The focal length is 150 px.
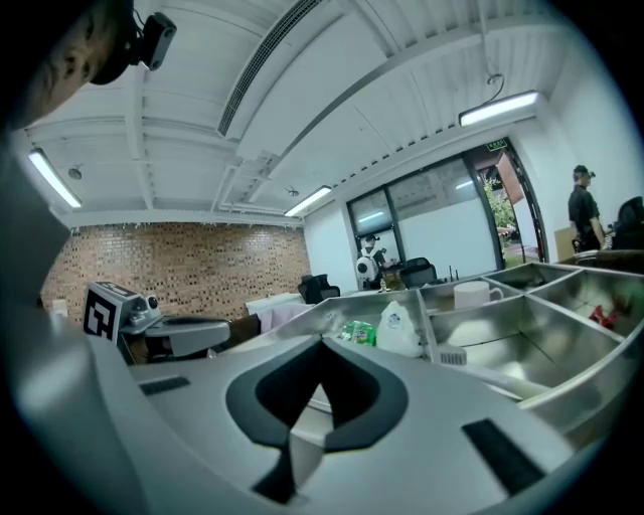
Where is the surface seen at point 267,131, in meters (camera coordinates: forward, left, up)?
(1.173, 0.529, 1.217)

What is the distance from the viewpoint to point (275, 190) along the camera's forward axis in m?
2.89

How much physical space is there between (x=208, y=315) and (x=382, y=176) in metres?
4.28

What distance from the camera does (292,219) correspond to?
385.5 cm

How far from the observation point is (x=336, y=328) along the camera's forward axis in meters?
0.54

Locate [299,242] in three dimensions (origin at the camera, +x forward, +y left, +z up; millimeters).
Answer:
(4068, 615, 387)

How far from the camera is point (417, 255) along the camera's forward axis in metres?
2.55

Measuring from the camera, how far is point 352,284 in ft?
10.31

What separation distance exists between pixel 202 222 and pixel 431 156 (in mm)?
4442

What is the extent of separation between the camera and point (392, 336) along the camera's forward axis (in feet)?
0.86

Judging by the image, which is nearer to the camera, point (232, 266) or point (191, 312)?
point (191, 312)

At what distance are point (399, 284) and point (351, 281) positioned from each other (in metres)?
0.98

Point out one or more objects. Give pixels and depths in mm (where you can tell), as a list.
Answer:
- packet (359, 333)
- tissue pack (399, 329): 260 mm

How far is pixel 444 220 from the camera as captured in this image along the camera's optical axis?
7.176ft

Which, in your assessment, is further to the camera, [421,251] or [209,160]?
[421,251]

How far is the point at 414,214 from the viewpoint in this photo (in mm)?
2543

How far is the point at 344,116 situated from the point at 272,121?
966 millimetres

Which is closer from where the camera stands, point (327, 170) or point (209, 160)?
point (209, 160)
